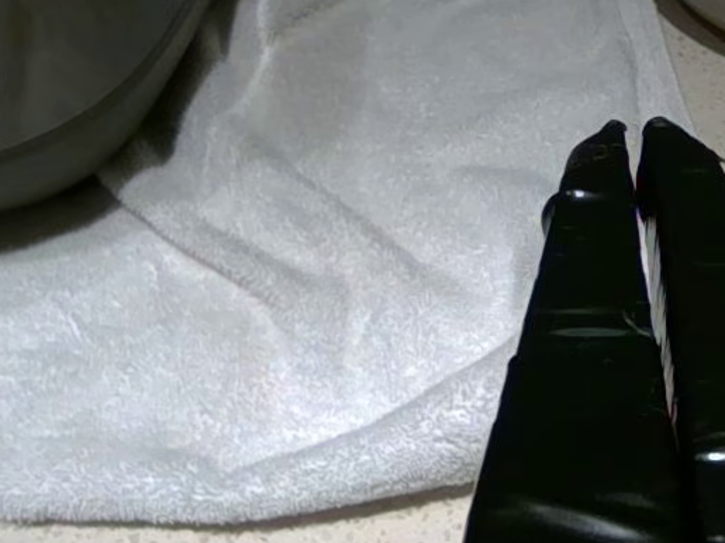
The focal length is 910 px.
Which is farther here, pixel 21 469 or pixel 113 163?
pixel 113 163

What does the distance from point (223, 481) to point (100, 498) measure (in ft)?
0.134

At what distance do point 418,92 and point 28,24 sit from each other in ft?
0.589

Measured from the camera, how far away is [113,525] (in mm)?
340

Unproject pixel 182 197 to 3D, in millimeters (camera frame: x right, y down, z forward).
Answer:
(-75, -33, 422)

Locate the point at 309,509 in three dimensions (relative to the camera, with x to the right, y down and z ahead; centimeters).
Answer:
(-1.6, 7.9, 32.3)

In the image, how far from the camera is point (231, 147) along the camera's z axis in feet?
1.427

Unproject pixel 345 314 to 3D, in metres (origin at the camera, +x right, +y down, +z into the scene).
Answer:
(-0.005, 0.017, 0.372)

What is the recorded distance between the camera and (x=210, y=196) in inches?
16.55

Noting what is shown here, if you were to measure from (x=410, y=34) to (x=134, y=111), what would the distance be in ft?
0.509

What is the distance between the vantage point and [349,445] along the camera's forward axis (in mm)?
328

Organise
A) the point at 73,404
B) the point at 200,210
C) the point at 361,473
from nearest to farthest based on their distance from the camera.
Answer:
the point at 361,473 → the point at 73,404 → the point at 200,210

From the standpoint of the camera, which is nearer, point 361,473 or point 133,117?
point 361,473

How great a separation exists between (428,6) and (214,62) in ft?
0.392

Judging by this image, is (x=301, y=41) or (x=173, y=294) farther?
(x=301, y=41)

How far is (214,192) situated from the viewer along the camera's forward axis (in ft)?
1.381

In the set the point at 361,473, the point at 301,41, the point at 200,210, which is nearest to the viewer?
the point at 361,473

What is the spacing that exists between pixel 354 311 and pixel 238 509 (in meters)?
0.086

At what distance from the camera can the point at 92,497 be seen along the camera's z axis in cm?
34.3

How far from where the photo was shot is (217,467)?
340 millimetres

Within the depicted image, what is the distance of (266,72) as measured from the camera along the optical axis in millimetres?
469

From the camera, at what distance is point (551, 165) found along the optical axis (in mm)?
404

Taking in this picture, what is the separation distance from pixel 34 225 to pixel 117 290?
0.189 ft
